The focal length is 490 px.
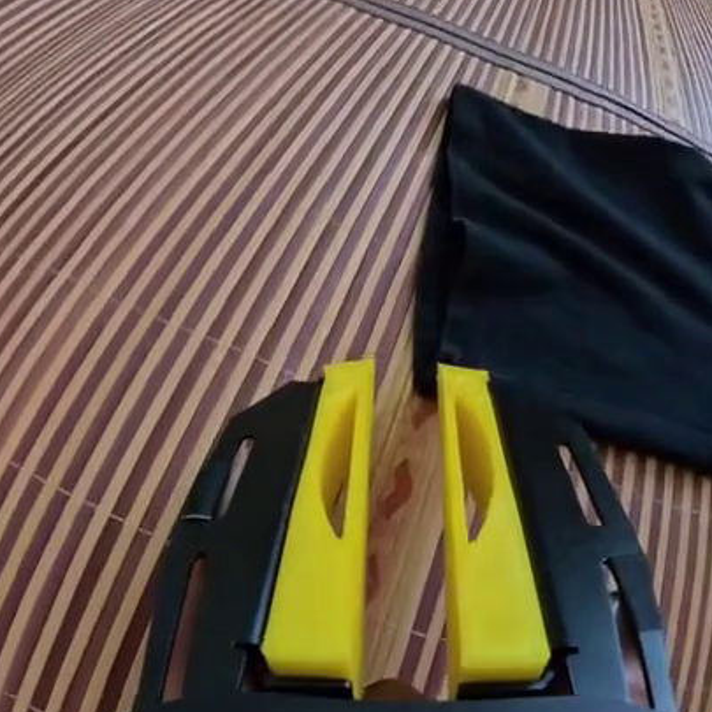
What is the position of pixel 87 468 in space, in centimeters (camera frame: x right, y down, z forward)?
(-11.9, 4.8, 19.7)

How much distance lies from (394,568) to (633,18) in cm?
74.5

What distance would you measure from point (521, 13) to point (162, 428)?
0.55 metres

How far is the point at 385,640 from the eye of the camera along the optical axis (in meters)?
0.19

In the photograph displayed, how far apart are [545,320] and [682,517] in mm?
135

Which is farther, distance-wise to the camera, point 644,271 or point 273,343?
point 644,271

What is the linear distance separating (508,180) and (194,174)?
0.663 feet

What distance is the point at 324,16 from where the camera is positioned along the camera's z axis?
38.3 cm

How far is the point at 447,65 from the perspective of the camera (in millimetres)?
384

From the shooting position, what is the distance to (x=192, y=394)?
22.1cm

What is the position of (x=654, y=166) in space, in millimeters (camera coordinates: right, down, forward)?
(243, -159, 345)

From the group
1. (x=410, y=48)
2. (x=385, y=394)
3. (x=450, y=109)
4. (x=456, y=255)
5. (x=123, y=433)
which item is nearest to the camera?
(x=123, y=433)

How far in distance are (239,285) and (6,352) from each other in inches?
4.89

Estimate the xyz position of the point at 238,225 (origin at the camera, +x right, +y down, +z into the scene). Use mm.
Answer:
(-66, -73, 269)

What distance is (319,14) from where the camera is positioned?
0.38 meters

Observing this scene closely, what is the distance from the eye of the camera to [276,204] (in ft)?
0.92

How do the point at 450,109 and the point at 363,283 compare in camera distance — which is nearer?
the point at 363,283

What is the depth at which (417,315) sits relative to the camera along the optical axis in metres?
0.26

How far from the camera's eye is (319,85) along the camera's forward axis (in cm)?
33.8

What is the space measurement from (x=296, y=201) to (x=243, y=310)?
0.08 m

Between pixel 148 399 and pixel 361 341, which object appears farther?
pixel 361 341

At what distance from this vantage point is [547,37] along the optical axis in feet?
1.44

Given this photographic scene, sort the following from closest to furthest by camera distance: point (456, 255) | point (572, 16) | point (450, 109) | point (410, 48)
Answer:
point (456, 255) < point (450, 109) < point (410, 48) < point (572, 16)
